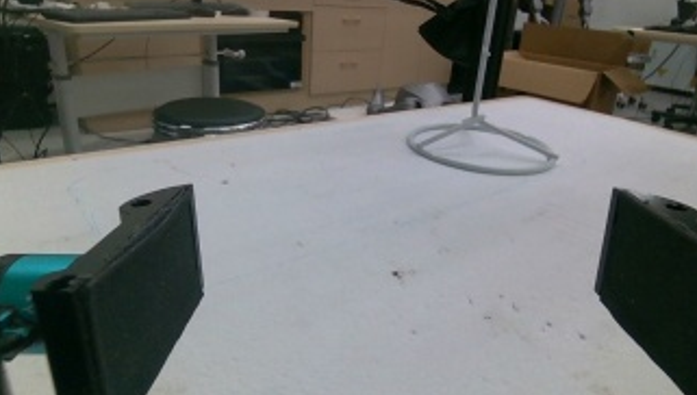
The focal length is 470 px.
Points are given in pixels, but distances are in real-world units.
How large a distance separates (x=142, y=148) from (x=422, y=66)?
3.393m

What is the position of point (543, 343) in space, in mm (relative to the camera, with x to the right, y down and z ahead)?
(83, 62, 201)

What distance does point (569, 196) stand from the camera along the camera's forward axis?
1.163 ft

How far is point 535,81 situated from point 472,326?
2.076 meters

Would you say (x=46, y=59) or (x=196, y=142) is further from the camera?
(x=46, y=59)

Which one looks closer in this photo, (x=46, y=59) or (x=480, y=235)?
(x=480, y=235)

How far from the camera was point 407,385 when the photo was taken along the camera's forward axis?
176mm

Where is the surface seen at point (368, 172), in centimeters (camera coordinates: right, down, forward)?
(1.5, -2.0, 37.1)

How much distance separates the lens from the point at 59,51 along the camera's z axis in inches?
58.84

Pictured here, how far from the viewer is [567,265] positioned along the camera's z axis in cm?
26.1

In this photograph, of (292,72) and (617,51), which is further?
(292,72)

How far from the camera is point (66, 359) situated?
0.062 metres

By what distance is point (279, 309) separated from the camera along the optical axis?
8.29 inches

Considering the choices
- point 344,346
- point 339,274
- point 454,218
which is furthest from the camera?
point 454,218

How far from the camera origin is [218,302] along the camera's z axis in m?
0.212

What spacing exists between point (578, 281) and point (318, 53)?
2911 millimetres

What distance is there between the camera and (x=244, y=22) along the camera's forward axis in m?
1.559

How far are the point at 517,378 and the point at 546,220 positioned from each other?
15.6 cm

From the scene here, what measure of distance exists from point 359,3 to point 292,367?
3.143 metres

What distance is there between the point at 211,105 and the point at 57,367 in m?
1.394

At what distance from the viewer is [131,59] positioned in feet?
7.219

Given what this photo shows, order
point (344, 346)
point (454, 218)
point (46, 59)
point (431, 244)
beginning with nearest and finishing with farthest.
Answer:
point (344, 346)
point (431, 244)
point (454, 218)
point (46, 59)

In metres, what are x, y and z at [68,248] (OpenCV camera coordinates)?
(-0.146, 0.026, 0.245)
